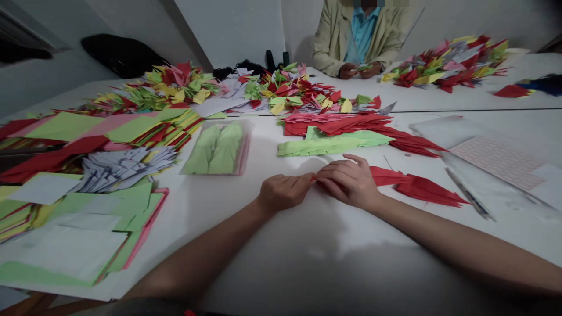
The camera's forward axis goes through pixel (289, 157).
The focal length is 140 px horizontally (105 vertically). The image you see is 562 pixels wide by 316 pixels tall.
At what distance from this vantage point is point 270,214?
25.4 cm

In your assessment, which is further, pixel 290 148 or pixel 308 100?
pixel 308 100

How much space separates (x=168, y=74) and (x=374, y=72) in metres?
0.837

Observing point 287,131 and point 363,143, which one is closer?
point 363,143

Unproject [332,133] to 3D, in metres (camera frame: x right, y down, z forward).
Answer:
(0.104, -0.079, 0.337)

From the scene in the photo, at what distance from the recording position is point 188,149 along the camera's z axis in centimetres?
44.6

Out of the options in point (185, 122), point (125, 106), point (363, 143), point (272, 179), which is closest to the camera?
point (272, 179)

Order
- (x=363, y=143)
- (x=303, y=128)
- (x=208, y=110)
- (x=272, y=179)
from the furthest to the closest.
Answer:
(x=208, y=110)
(x=303, y=128)
(x=363, y=143)
(x=272, y=179)

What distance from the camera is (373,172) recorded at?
12.33 inches

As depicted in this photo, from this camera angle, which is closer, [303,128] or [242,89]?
[303,128]

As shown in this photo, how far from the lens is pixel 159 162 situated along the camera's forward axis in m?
0.380

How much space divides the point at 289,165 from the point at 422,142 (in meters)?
0.347

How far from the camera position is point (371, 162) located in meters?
0.354

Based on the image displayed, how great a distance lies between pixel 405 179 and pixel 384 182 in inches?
1.65

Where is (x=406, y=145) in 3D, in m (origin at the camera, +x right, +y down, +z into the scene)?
(0.305, -0.041, 0.361)

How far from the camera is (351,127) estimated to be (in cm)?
34.9

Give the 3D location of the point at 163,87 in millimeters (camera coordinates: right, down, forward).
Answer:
(-457, -338, 500)

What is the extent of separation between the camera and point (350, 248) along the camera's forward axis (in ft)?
0.812

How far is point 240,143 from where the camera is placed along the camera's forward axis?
0.379m

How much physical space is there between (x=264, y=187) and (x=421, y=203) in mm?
319

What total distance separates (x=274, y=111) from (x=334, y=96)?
0.226 meters

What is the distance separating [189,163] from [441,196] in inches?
22.16

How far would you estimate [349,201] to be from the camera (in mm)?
231
